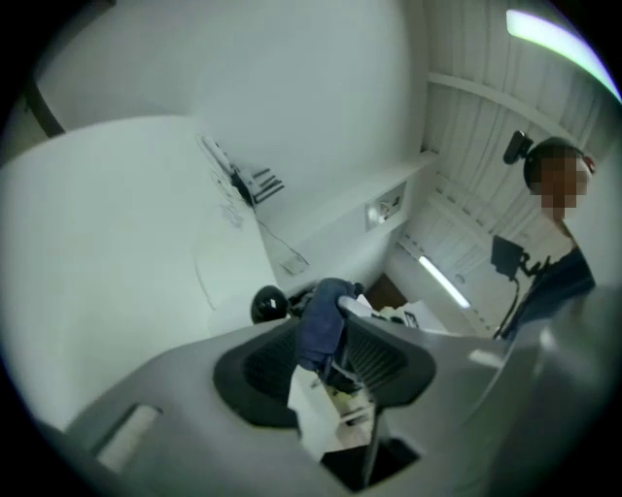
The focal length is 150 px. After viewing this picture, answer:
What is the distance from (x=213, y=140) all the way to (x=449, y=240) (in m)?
3.120

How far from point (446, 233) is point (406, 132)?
174.8cm

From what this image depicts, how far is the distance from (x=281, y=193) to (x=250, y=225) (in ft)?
1.901

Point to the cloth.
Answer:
[324,319]

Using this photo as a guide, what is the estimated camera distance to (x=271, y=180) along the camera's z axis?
3.003ft

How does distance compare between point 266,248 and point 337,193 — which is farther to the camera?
point 337,193

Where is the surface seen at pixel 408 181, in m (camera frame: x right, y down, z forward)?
(0.998, -0.716, 1.347)

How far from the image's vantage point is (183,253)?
19.1cm

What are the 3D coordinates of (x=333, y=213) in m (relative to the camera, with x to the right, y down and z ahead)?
(0.157, -0.303, 1.269)

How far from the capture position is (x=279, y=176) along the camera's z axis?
3.203ft

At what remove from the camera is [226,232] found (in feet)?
1.227

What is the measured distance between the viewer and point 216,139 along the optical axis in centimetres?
62.3

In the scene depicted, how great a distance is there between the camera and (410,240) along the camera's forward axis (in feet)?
9.261

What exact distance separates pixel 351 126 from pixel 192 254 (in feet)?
4.116

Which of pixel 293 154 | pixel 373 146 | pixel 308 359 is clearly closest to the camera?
pixel 308 359

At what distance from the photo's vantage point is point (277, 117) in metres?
0.693

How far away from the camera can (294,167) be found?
38.64 inches

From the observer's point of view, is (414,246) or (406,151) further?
(414,246)
